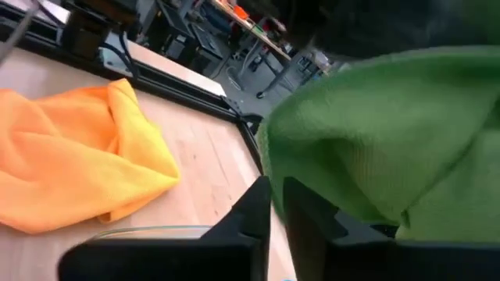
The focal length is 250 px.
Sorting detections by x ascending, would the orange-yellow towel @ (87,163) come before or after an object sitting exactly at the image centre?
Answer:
Before.
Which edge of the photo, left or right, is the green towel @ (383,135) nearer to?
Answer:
Right.
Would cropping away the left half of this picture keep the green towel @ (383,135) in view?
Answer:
Yes.
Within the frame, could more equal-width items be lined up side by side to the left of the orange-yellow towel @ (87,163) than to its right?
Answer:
No.
